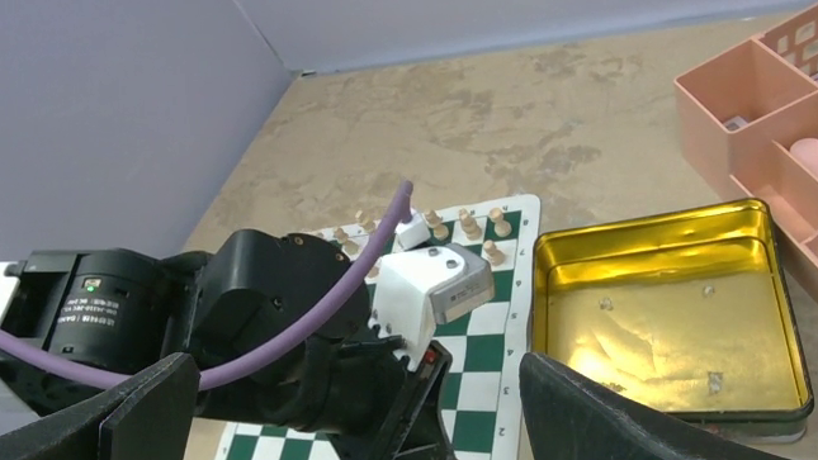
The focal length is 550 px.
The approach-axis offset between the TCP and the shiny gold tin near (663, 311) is 19.3 centimeters.
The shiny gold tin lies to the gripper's right.
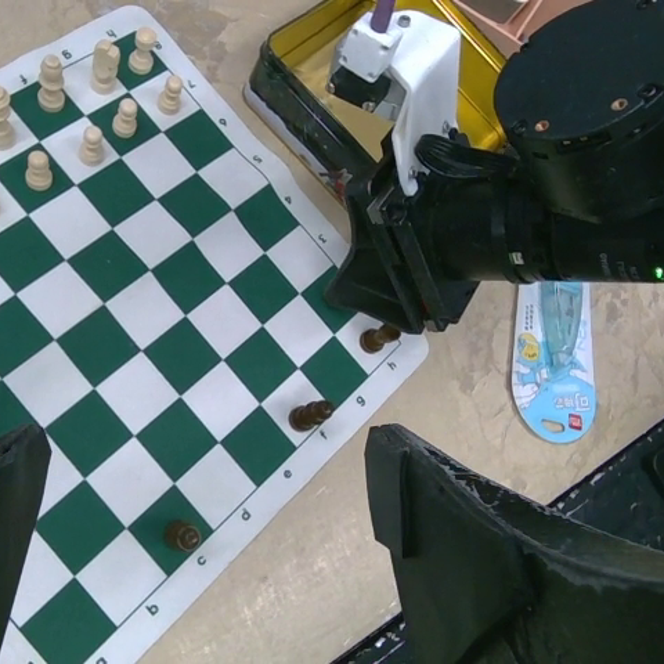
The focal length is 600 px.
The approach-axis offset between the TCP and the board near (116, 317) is 17.6 centimeters.
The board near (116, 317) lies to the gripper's left.
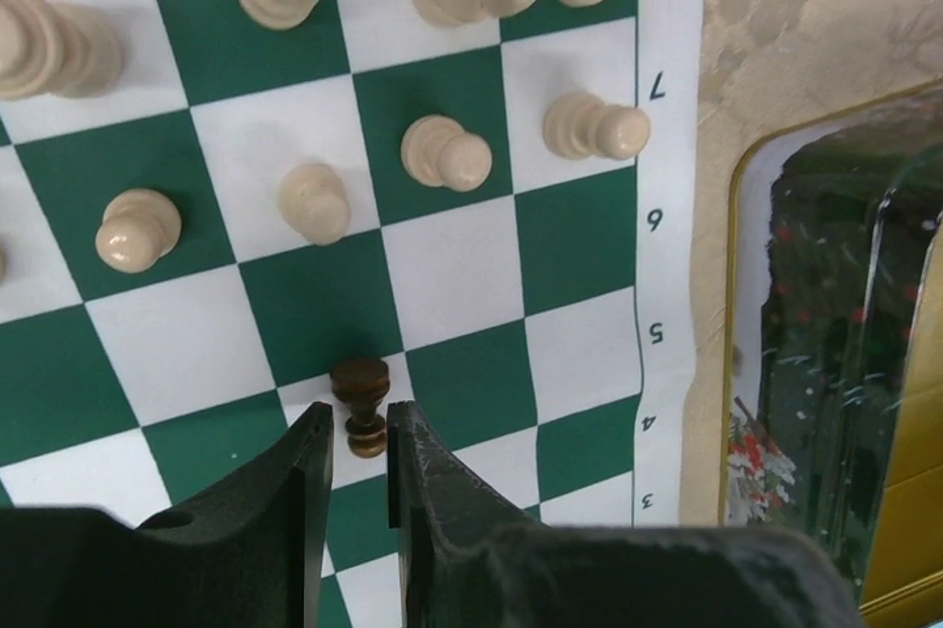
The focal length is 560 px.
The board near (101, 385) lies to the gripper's left.
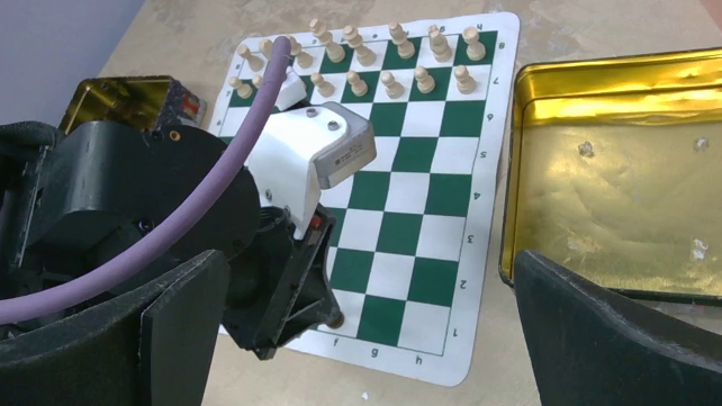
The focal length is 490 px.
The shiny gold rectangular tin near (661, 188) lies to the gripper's right.
